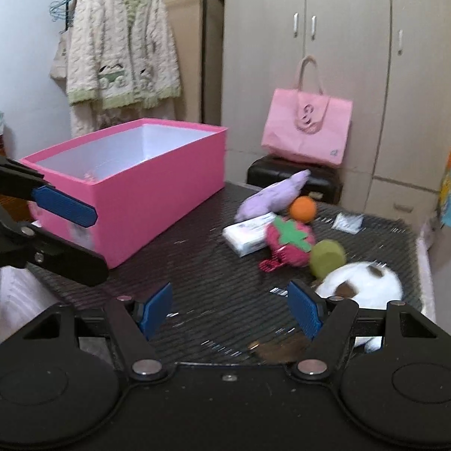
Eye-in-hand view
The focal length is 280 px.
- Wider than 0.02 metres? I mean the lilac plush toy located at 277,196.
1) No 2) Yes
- 2
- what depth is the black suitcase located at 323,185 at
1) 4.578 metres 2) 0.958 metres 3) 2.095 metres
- 2
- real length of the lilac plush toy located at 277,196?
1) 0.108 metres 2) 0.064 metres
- 1
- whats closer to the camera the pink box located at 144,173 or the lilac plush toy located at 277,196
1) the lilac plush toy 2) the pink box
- 2
